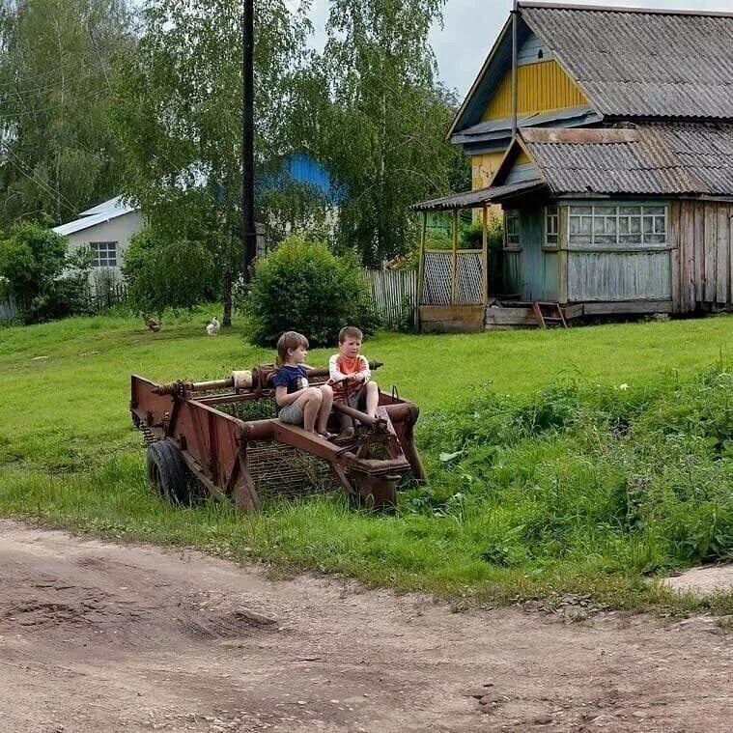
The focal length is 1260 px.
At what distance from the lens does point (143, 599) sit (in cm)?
757

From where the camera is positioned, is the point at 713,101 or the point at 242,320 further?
the point at 242,320

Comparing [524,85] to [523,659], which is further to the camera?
[524,85]

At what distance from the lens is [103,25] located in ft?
180

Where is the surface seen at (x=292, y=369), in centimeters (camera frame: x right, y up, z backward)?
(-62, -2, -1051)

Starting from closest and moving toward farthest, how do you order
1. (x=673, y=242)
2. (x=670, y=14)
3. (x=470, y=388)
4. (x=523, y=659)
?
(x=523, y=659) < (x=470, y=388) < (x=673, y=242) < (x=670, y=14)

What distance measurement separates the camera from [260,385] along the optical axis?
11.7 meters

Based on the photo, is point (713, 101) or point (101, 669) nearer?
point (101, 669)

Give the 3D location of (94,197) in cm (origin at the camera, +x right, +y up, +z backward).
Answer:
(-1165, 723, -5378)

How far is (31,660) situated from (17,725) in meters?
1.19

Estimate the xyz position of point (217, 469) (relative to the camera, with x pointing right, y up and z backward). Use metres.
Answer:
(-1.25, -0.87, -10.57)

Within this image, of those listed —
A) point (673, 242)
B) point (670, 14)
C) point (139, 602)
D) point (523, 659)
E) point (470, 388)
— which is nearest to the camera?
point (523, 659)

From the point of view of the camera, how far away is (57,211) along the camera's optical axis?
172 feet

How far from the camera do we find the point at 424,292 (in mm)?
25531

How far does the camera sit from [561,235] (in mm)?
24766

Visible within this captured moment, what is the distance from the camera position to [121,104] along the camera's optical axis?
103 ft

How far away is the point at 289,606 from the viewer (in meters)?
7.46

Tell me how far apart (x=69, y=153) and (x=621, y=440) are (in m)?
43.8

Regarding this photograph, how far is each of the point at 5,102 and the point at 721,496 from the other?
160ft

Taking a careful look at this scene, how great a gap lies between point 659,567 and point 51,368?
20.1m

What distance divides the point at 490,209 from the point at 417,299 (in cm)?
963

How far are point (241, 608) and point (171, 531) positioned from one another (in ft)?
7.80

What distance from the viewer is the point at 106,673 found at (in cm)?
603
